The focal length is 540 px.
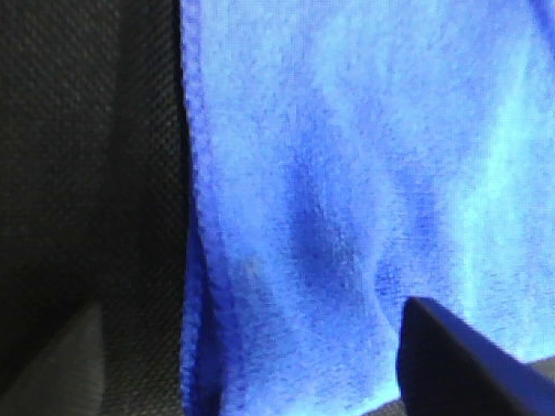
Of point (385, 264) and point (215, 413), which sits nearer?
point (215, 413)

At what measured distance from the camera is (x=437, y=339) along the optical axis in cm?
10.2

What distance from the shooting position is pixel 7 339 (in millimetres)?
110

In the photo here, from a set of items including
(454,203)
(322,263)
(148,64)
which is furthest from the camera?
(454,203)

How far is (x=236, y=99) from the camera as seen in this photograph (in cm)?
12.4

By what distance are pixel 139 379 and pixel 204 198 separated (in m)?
0.045

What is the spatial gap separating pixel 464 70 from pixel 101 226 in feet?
0.364

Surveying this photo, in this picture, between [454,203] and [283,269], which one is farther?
[454,203]

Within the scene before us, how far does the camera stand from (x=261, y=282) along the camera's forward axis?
126 mm

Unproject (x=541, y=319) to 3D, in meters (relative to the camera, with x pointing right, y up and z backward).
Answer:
(0.085, -0.036, -0.184)

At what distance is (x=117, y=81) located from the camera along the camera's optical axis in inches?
4.45

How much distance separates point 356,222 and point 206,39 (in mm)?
60

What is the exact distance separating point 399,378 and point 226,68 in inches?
3.10

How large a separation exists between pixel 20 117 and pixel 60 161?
1.1 cm

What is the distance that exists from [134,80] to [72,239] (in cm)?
3.6

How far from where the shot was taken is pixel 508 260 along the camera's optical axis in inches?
6.99

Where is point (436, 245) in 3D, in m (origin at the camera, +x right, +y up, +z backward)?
(0.045, -0.011, -0.158)

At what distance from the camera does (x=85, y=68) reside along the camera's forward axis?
10.9cm

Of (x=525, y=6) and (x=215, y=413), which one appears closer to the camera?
(x=215, y=413)

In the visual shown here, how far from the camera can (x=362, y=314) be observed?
0.140 meters

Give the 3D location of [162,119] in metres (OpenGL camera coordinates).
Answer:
(-0.026, 0.020, -0.119)

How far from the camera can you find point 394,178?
0.151 metres

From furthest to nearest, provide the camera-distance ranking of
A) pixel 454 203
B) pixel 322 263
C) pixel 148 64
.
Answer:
1. pixel 454 203
2. pixel 322 263
3. pixel 148 64
